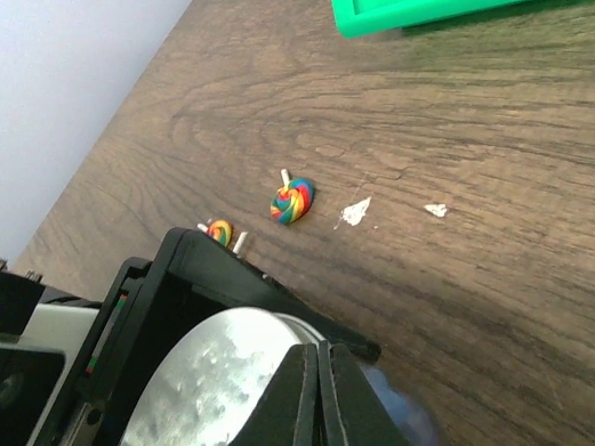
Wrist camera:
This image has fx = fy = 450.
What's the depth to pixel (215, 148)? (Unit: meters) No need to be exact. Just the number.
0.34

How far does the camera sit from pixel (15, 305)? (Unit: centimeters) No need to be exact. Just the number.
13

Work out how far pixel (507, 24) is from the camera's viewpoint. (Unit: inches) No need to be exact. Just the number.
8

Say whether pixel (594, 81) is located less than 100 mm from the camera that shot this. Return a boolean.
False

